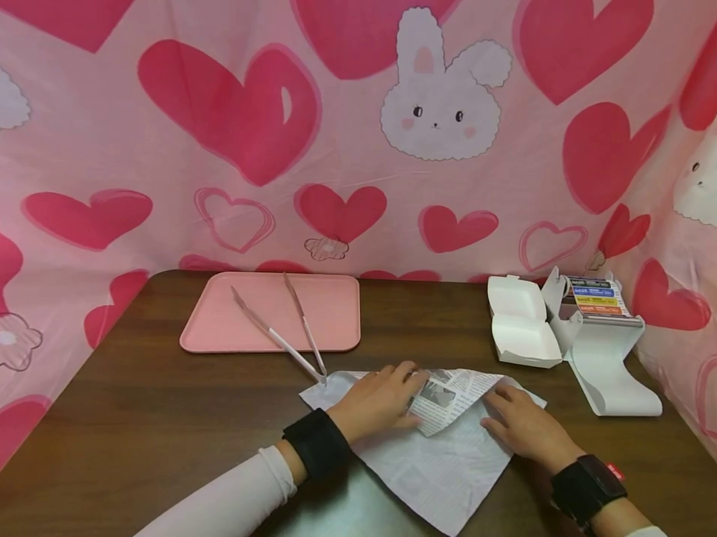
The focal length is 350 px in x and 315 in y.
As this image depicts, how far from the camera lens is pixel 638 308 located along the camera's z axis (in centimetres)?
61.4

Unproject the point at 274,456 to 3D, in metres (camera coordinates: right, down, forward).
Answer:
(-0.089, 0.225, 0.392)

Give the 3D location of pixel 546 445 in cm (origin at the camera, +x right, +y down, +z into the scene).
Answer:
(24.0, 25.2, 42.0)

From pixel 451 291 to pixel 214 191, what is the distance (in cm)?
53.2

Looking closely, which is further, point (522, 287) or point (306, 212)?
point (522, 287)

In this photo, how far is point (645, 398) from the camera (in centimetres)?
53.3

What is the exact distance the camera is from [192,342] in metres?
0.626

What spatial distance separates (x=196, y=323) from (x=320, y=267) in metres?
0.256

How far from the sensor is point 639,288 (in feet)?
2.021

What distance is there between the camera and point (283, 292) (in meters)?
0.726

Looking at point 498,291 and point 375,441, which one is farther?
point 498,291

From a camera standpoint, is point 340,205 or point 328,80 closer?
point 328,80

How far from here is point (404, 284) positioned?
811mm

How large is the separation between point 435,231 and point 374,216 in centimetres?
12.9

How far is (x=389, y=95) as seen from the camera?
0.483 meters

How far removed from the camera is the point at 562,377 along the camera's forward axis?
608 mm

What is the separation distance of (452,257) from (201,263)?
1.738 feet

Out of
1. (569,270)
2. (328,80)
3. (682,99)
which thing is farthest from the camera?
(569,270)

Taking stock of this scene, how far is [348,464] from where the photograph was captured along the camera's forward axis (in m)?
0.476

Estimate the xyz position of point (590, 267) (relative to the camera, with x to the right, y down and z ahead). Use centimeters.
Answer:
(55.9, -0.3, 78.1)

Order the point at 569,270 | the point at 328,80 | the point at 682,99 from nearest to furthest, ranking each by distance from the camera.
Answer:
the point at 328,80
the point at 682,99
the point at 569,270

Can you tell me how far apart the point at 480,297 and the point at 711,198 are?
45.1 cm

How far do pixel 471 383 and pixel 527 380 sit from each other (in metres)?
0.149
